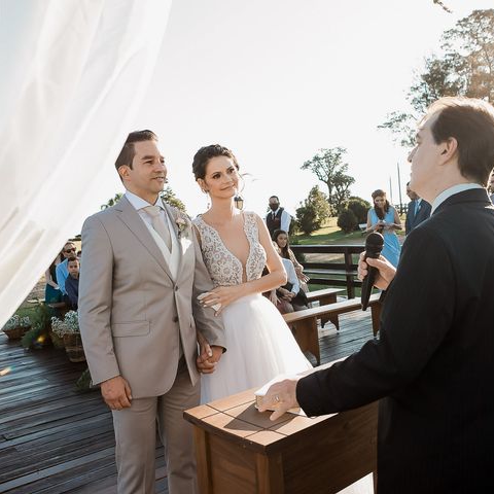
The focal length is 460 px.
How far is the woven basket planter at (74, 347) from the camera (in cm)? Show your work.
Opposite edges: (70, 333), (77, 362)
Actual span ~ 36.2 cm
Span in pixels = sqrt((77 - 70)**2 + (362 - 333)**2) = 30 px
Depth = focal length * actual span / span in pixels = 460 * 36.2 / 30 = 555.1 cm
